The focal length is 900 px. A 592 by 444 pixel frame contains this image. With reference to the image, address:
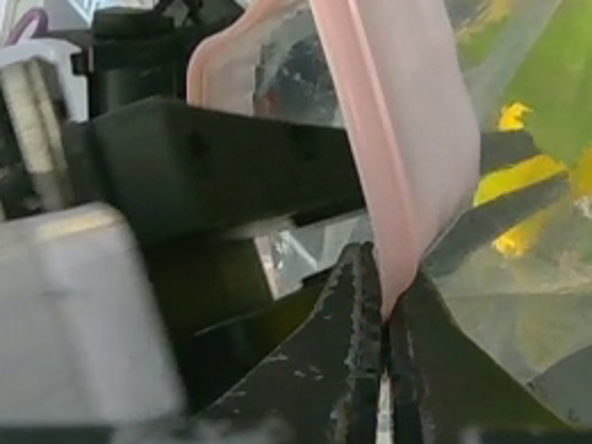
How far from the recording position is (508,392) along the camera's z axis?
0.09m

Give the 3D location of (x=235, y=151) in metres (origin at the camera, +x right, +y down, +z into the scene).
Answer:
(-0.010, -0.012, 0.154)

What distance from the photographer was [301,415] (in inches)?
3.24

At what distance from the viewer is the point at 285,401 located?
0.09 meters

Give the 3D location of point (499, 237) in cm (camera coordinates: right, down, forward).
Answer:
(4.3, 0.3, 18.8)

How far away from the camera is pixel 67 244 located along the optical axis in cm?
10.6

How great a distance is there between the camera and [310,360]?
0.10 metres

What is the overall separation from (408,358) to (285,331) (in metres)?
0.06

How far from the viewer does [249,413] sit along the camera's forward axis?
83 mm

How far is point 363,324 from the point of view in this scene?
109 mm

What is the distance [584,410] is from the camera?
494 mm

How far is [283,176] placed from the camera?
0.16 m

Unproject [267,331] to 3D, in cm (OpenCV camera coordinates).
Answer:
(-0.4, 1.7, 14.8)
